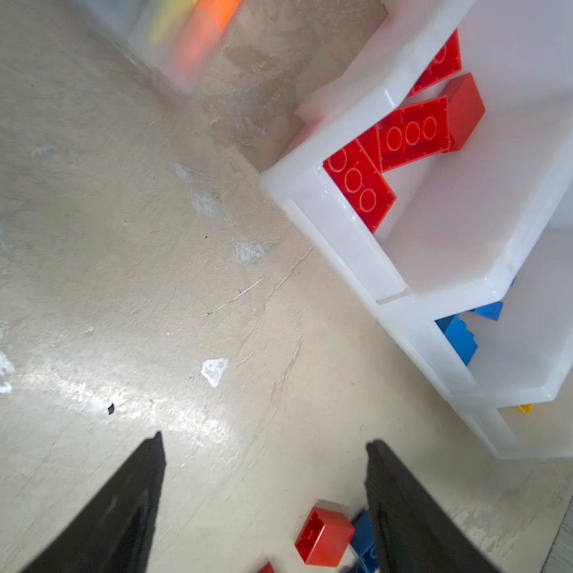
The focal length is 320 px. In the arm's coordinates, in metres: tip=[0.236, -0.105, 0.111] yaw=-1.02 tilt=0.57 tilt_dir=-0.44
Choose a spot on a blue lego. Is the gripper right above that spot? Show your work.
Blue lego: at (464, 344)
Going straight down, the gripper lands at: (175, 347)
Offset right in the picture ~ 0.212 m
Offset up in the picture ~ -0.025 m
Picture right, in the arm's axes = (cos(yaw), sin(yaw)) = (cos(-1.02), sin(-1.02)) = (0.523, -0.852)
Picture up, in the arm's axes = (-sin(yaw), cos(yaw)) = (0.852, 0.523)
Move = offset right * picture right + offset up * picture up = 0.212 * (0.523, -0.852) + (-0.025) * (0.852, 0.523) = (0.090, -0.194) m
Goal = tip + move = (0.236, -0.105) + (0.090, -0.194) = (0.326, -0.299) m
Length of the move = sqrt(0.090**2 + (-0.194)**2) = 0.214 m
Lined up (within 0.02 m)? 0.214 >= 0.02, so no
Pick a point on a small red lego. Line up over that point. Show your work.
Small red lego: at (327, 532)
Going straight down, the gripper lands at: (175, 347)
Offset right in the picture ~ 0.105 m
Offset up in the picture ~ -0.154 m
Picture right, in the arm's axes = (cos(yaw), sin(yaw)) = (cos(-1.02), sin(-1.02)) = (0.523, -0.852)
Picture up, in the arm's axes = (-sin(yaw), cos(yaw)) = (0.852, 0.523)
Move = offset right * picture right + offset up * picture up = 0.105 * (0.523, -0.852) + (-0.154) * (0.852, 0.523) = (-0.076, -0.170) m
Goal = tip + move = (0.236, -0.105) + (-0.076, -0.170) = (0.160, -0.275) m
Length of the move = sqrt((-0.076)**2 + (-0.170)**2) = 0.186 m
Lined up before the move (within 0.02 m)? 0.186 >= 0.02, so no
